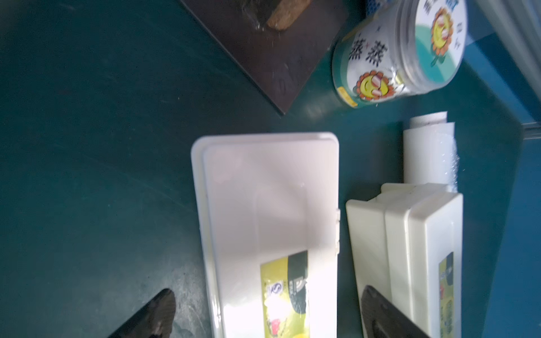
> Is the separation between the whitish plastic wrap roll and the tool tip below 40 centimeters? Answer yes or no.
Yes.
> Would a 9 centimeters advance of the TCP along its approach vector fall short of the lid at (440, 17)? Answer yes or no.
Yes.
> Does reaching the yellow label at (288, 296) mean moving the hand left or right?
The answer is right.
> For the gripper to line up with the lid at (440, 17), what vertical move in the end effector's frame is needed? No need to be exact.
About 13 centimeters up.
> Up or down relative to the camera picture to get the arm pointing at the yellow label at (288, 296)?
Direction: down.
